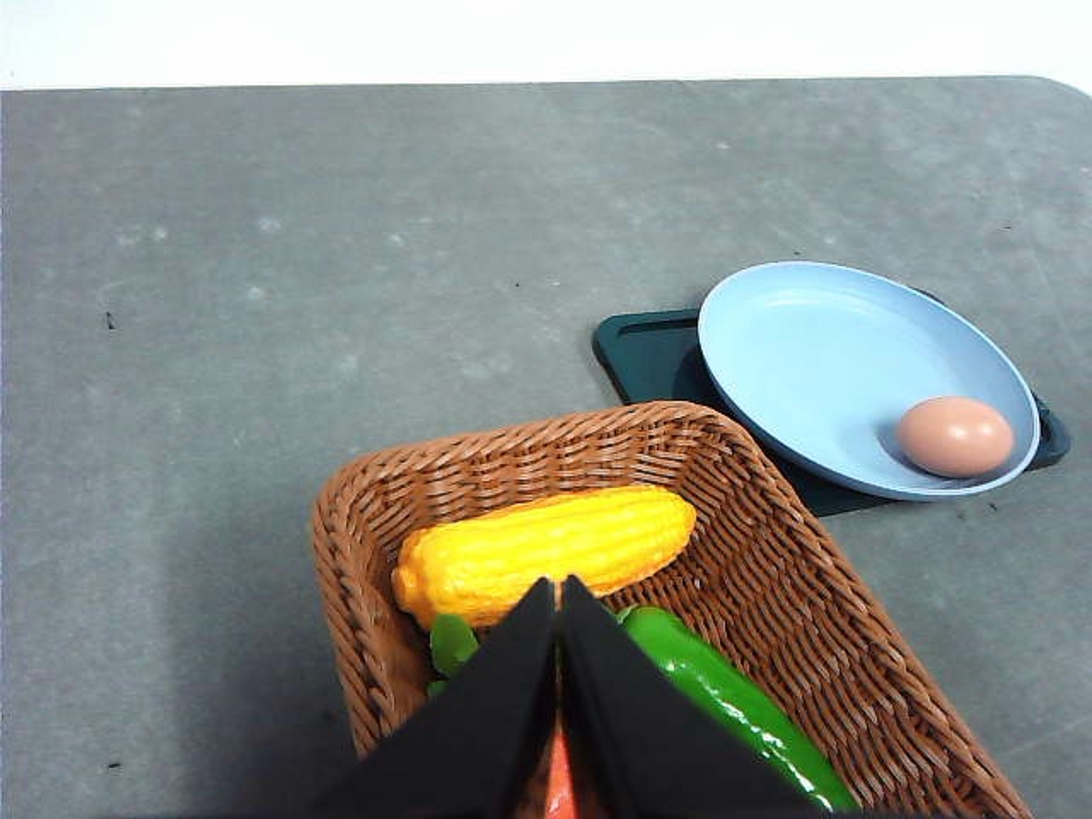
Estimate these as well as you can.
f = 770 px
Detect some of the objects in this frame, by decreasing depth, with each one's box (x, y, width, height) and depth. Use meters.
- light blue plate: [698, 261, 341, 239]; 0.500 m
- dark green tray: [594, 309, 476, 208]; 0.484 m
- brown egg: [896, 396, 118, 82]; 0.419 m
- brown wicker basket: [312, 401, 719, 416]; 0.338 m
- green toy pepper: [619, 607, 239, 203]; 0.293 m
- yellow toy corn: [392, 485, 304, 145]; 0.290 m

